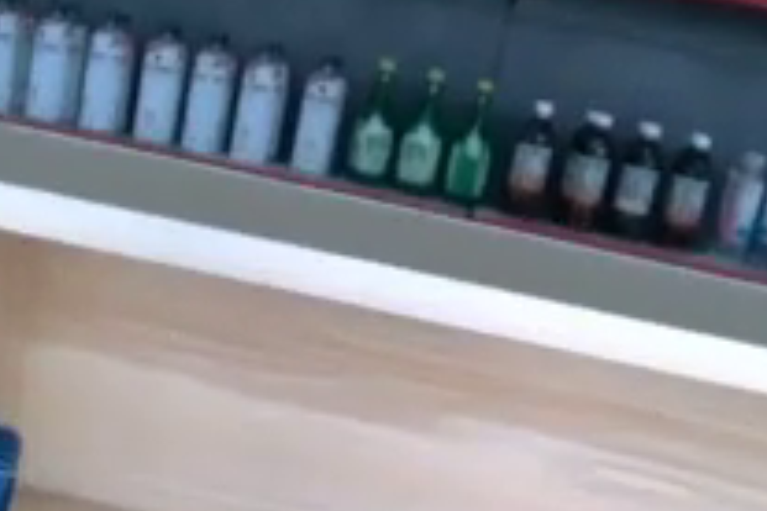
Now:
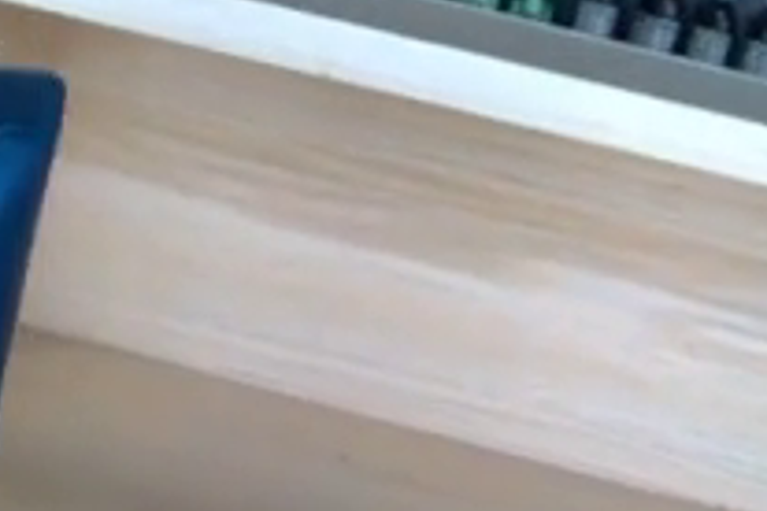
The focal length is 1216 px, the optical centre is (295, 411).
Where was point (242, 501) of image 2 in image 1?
out of view
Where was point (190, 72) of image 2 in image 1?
[157, 267]
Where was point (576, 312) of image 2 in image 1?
[495, 461]
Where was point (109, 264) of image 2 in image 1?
[90, 430]
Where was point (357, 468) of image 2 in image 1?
out of view
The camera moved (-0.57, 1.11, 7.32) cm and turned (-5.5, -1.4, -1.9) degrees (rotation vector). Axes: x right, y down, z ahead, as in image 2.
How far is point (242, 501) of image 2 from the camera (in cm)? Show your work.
Match in image 1: out of view, so can't triangulate
Depth by eye: about 42.1 cm
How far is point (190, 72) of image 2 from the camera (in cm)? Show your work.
Match in image 1: (157, 267)
Lens distortion: small
With the camera's turn undone = (157, 267) rotated by (5.5, 1.4, 1.9) degrees = (192, 143)
Disparity in y = 143 - 72 = 71 px
Pixels from centre = 143 - 411 = -268 px
Depth = (focal length * move down - pixels from centre * move ahead) / disparity = (1216 * 1.11 - (-268) * 7.32) / 71 = (1349.76 - (-1961.76)) / 71 = 3311.52 / 71 = 46.6 cm
